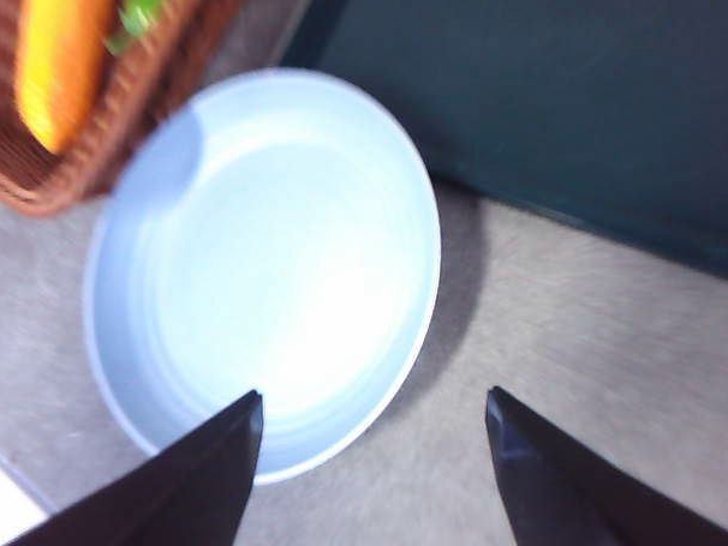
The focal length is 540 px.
The camera is separated from pixel [537, 502] by 91 millimeters.
The plate at [267, 264] is at a depth of 287 millimeters.
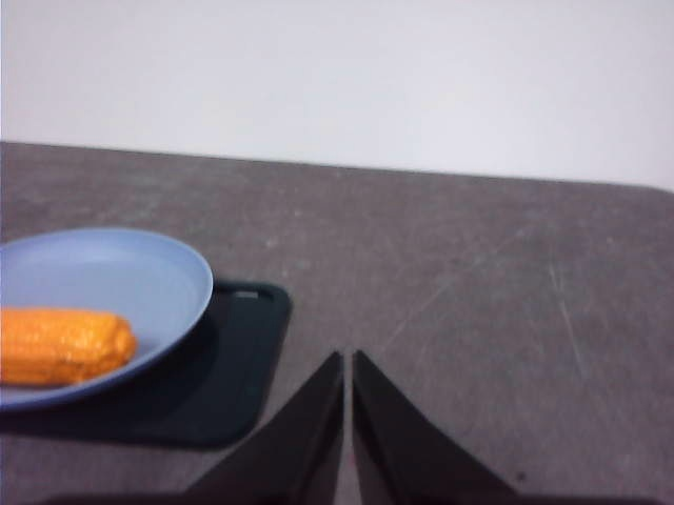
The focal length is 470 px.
The camera is separated from the plate at [138, 274] by 400 millimeters.
Pixel [81, 95] is at a depth of 716 millimeters.
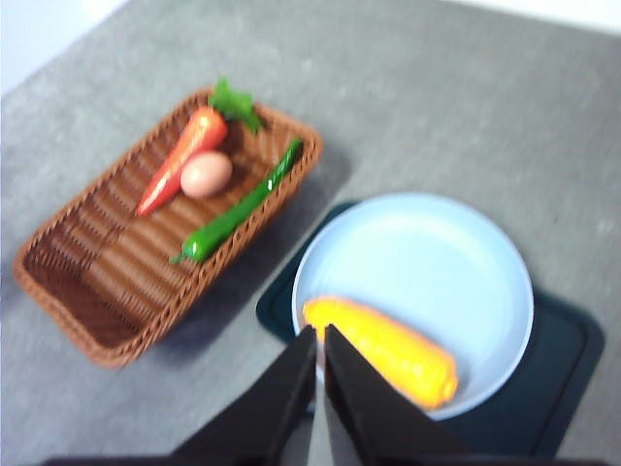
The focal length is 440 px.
The camera is separated from the egg at [205, 174] by 472 millimeters.
Pixel [493, 288] is at a depth of 384 millimeters.
